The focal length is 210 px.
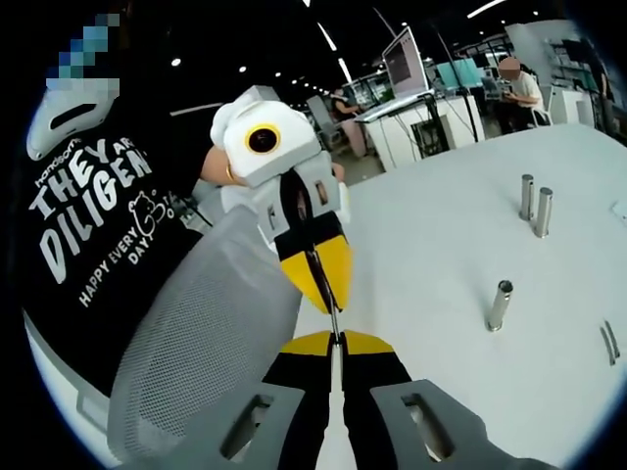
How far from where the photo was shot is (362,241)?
0.348 metres

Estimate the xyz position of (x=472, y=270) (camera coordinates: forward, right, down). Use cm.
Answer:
(19.7, 17.1, 3.7)

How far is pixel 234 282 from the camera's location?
0.272m

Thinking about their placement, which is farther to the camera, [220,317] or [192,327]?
[220,317]

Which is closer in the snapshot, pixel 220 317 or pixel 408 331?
pixel 408 331

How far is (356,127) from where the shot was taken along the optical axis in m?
3.157

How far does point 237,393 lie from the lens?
48mm

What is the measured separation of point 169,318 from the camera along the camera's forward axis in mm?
181

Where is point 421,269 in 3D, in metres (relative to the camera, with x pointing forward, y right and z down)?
(0.241, 0.120, 0.039)

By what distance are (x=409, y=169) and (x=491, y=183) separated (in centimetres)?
23.9

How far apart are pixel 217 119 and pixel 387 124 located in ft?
6.123

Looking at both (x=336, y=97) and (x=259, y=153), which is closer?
(x=259, y=153)

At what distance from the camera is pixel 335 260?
5.16 inches

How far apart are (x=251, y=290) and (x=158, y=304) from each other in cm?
14.1

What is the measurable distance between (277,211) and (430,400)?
0.157 m

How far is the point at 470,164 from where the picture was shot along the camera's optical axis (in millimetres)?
376

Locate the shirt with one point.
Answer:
(92,224)

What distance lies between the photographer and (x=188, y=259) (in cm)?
24.0
